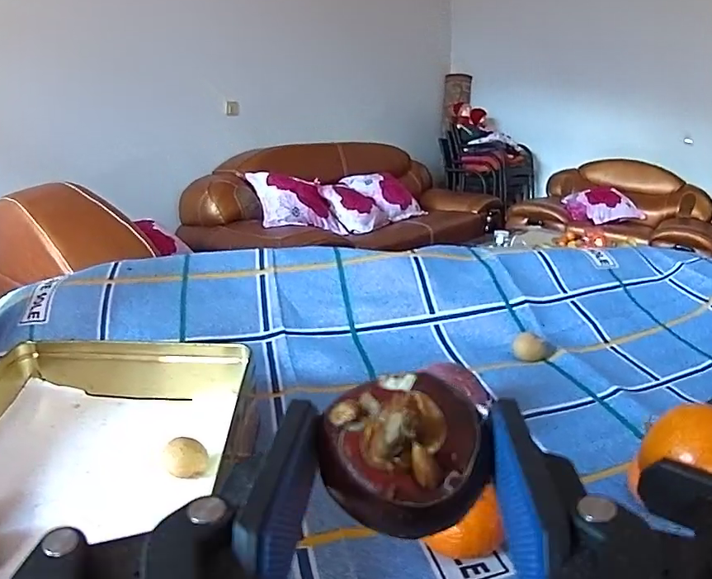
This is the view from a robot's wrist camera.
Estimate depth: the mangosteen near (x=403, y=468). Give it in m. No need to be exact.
0.1 m
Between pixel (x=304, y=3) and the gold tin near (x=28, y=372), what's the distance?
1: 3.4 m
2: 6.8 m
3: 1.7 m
1
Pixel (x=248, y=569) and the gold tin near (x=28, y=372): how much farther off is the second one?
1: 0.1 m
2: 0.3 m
2
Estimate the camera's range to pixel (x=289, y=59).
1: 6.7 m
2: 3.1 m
2
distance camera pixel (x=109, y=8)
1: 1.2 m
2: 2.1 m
2
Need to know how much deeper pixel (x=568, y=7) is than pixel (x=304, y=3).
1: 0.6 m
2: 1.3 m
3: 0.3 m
1
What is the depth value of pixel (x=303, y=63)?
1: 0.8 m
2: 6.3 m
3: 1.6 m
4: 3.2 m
4
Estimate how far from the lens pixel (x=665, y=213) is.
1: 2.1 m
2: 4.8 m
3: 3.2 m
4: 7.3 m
3
